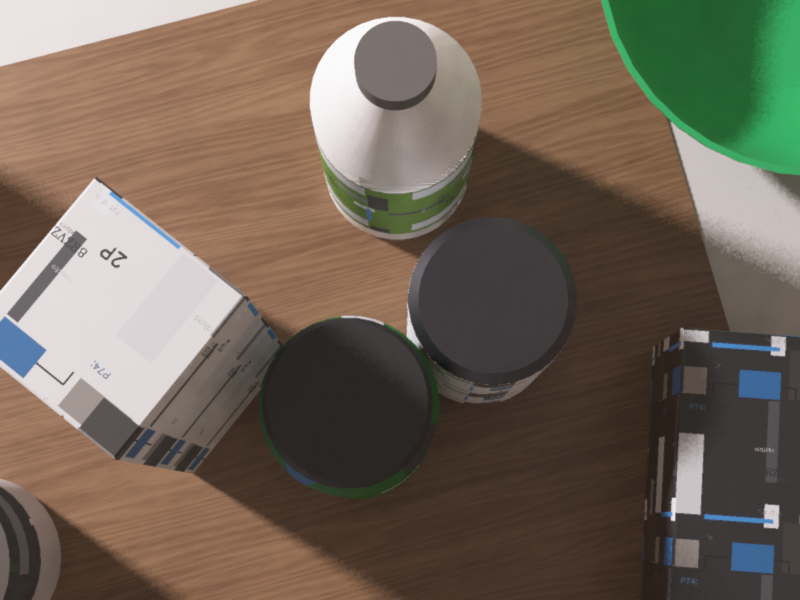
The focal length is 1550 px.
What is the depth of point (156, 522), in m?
0.709
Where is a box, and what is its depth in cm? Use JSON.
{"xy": [132, 335], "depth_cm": 52.4}
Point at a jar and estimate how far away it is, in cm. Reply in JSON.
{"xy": [349, 407], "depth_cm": 57.6}
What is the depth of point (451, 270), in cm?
60.1
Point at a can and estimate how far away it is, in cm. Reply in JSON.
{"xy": [490, 308], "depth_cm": 59.9}
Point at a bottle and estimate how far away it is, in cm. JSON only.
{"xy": [396, 125], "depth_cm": 57.9}
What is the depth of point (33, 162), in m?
0.732
